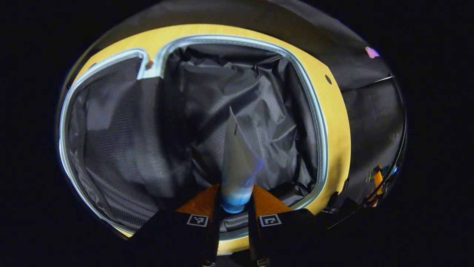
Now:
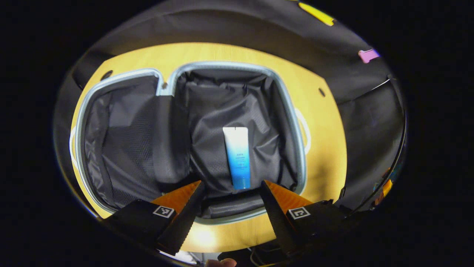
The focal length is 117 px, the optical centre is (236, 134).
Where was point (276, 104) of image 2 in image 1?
[294, 89]
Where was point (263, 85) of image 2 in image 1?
[276, 67]
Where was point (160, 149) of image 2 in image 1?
[148, 157]
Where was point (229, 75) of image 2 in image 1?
[236, 52]
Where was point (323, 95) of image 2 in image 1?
[330, 83]
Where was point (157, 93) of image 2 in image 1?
[139, 76]
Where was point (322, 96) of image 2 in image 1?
[329, 84]
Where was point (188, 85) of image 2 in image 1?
[183, 66]
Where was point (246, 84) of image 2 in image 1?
[256, 65]
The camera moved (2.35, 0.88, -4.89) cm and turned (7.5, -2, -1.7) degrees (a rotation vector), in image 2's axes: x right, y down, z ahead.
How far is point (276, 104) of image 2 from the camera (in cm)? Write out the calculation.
Same point in image 1: (294, 89)
Lens distortion: too large to triangulate
Estimated depth ≈ 21.6 cm
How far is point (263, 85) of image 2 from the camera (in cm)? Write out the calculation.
Same point in image 1: (276, 67)
Lens distortion: too large to triangulate
Estimated depth ≈ 23.4 cm
